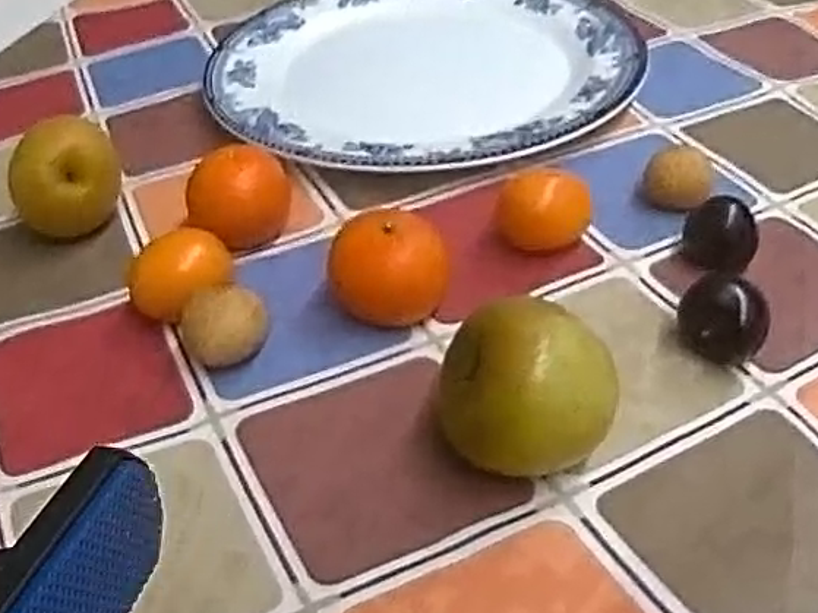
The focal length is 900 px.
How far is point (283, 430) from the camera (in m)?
0.255
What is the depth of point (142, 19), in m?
0.512
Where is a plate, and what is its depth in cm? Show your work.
Location: (410, 66)
Endpoints: (205, 77), (645, 63)
Span in pixels = sqrt((645 - 205)^2 + (77 - 63)^2) = 440 px
True span ≈ 21.4 cm
Depth = focal length * true span / span in pixels = 900 * 21.4 / 440 = 43.8 cm
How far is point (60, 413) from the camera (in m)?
0.254
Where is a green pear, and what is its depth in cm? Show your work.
Location: (531, 376)
Endpoints: (444, 362), (613, 418)
Span in pixels = sqrt((613 - 444)^2 + (418 - 362)^2) = 178 px
True span ≈ 4.7 cm
Depth = focal length * true span / span in pixels = 900 * 4.7 / 178 = 23.8 cm
